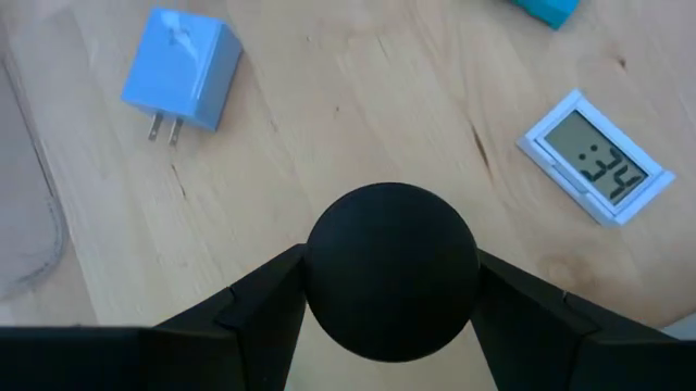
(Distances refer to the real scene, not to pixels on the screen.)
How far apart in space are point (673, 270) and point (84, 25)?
36.8 cm

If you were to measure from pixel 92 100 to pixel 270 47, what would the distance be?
0.117 m

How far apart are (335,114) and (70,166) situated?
167 mm

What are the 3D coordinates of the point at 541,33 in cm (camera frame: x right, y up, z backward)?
(10.6, 9.3, -19.4)

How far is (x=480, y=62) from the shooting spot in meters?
0.196

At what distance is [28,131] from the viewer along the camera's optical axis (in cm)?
21.9

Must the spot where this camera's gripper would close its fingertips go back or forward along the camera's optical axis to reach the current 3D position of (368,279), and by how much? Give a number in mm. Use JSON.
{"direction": "back", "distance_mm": 22}

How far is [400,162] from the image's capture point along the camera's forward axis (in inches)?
7.62

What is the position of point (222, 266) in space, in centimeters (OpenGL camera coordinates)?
(-7.2, -3.8, -19.7)

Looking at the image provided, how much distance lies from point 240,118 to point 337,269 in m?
0.148

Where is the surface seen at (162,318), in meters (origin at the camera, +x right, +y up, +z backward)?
(-0.106, -0.067, -0.197)

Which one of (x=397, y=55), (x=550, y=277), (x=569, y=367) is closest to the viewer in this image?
(x=569, y=367)

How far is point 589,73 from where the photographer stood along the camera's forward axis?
7.44 inches

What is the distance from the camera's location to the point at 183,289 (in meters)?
0.197

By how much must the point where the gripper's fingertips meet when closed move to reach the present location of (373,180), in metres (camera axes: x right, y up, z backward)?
(0.002, 0.029, -0.084)

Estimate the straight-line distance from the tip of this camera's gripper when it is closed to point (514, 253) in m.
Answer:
0.104

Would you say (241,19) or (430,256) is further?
(241,19)

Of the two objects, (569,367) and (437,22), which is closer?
(569,367)

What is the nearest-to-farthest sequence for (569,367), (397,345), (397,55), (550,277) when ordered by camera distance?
(569,367), (397,345), (550,277), (397,55)

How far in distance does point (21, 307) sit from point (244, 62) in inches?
7.72

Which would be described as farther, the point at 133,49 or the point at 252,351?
the point at 133,49

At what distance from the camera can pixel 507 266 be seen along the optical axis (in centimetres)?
8.9

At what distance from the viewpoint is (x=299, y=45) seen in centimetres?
20.8

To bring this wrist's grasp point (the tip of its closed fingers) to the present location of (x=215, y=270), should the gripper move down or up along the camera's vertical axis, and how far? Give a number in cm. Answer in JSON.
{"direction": "down", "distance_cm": 2.1}

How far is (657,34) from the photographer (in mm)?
188

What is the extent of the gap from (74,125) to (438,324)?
24.6cm

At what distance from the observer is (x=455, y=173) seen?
19.0 centimetres
